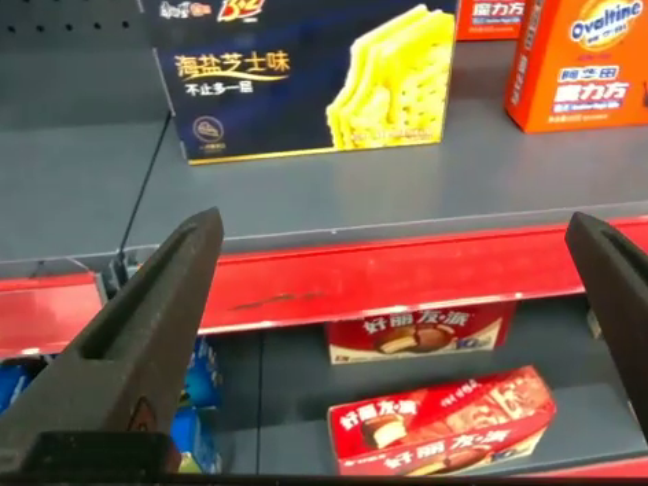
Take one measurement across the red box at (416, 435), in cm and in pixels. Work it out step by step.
Physical size ≈ 25.5 cm
Edge pixels: (335, 452), (554, 407)
Apparent size = √((554 − 335)² + (452 − 407)²) = 224 px
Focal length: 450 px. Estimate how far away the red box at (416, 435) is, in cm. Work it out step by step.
Depth = focal length × physical size ÷ apparent size = 450 × 25.5 ÷ 224 = 51.2 cm
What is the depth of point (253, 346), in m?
0.69
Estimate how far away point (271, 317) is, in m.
0.25
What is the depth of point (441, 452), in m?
0.51
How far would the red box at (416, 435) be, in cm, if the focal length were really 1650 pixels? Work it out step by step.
Depth = focal length × physical size ÷ apparent size = 1650 × 25.5 ÷ 224 = 187.8 cm
